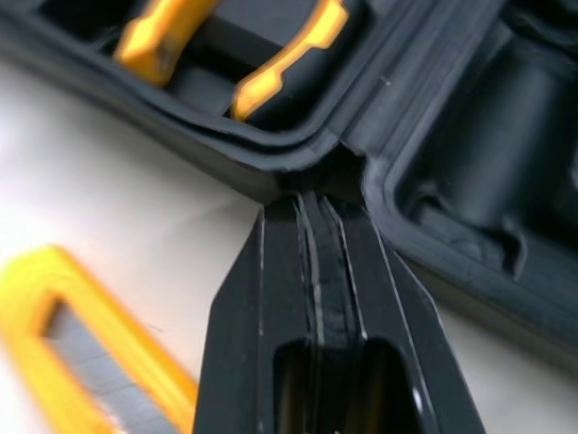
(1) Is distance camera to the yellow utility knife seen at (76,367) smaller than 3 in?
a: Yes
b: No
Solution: b
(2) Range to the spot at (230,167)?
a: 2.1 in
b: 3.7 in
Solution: b
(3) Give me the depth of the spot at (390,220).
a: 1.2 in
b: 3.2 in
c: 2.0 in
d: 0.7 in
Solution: b
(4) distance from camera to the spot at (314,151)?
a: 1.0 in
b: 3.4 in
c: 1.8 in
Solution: b
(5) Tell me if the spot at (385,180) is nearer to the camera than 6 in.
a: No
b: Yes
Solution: b
